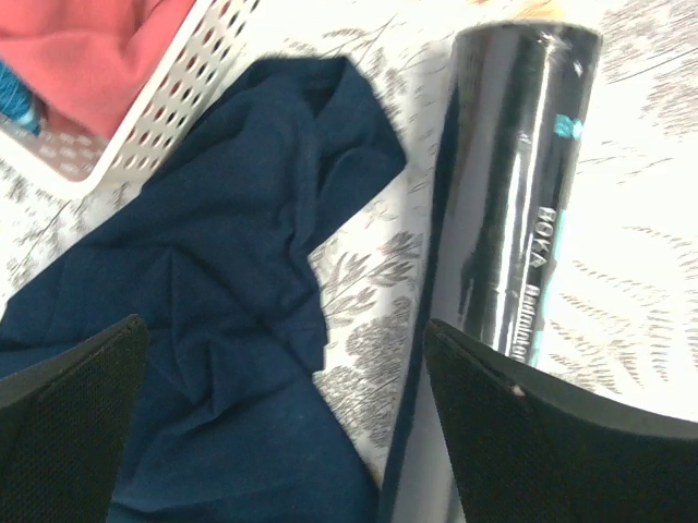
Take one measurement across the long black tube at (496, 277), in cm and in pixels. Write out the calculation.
True size ≈ 5.4 cm
Opposite edges: (428, 266), (546, 285)
Apparent size = √((546 − 428)² + (285 − 266)²) = 120 px
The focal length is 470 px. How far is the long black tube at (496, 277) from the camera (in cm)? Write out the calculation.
Depth = focal length × true size ÷ apparent size = 470 × 5.4 ÷ 120 = 21.1 cm
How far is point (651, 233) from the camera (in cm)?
25.6
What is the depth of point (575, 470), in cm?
6.9
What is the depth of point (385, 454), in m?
0.300
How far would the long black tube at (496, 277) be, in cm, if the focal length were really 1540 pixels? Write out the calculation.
Depth = focal length × true size ÷ apparent size = 1540 × 5.4 ÷ 120 = 69.3 cm
